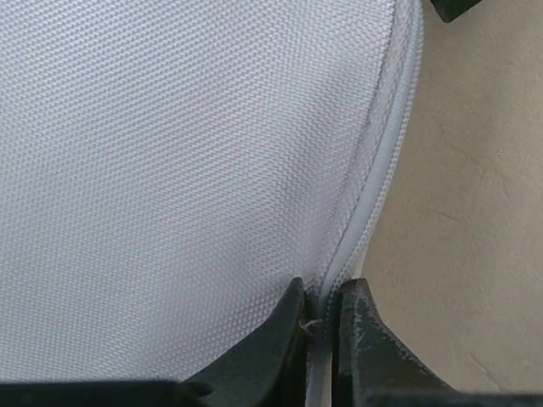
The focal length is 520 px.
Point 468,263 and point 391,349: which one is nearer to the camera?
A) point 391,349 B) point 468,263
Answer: A
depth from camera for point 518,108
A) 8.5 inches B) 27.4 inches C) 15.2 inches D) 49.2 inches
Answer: A
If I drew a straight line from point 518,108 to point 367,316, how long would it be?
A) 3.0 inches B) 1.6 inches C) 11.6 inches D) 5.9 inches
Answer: D
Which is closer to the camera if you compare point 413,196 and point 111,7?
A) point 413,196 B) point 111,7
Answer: B
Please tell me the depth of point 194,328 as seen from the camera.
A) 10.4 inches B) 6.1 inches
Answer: B
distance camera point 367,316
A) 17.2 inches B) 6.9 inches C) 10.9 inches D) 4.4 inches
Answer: D
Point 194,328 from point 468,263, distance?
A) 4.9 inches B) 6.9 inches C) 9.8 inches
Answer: A
